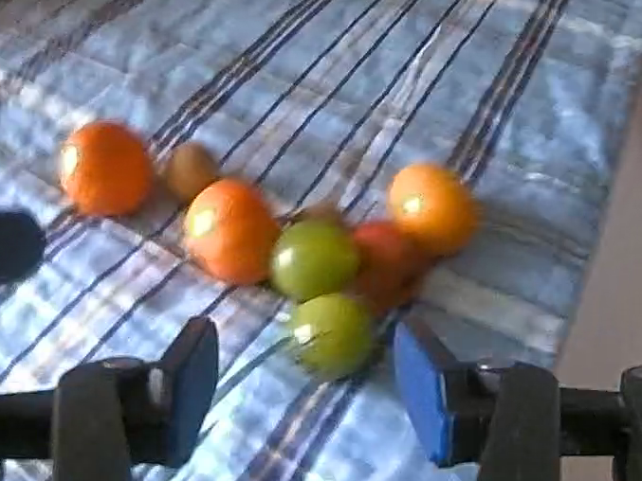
Does the green fruit at 313,260 span more than 5 cm in width? nope
Which vertical direction in the image is the red fruit at 392,265 from the orange at 102,163? Answer up or down. down
What is the camera-frame offset (left/right, up/down, forward/back) of the red fruit at 392,265 relative to the green fruit at 313,260? A rough figure will do. 3 cm to the right, 0 cm down and 1 cm forward
Seen in the photo, is the orange at 102,163 positioned left or right of the red fruit at 392,265? left
is the orange at 102,163 more than 6 cm across nope
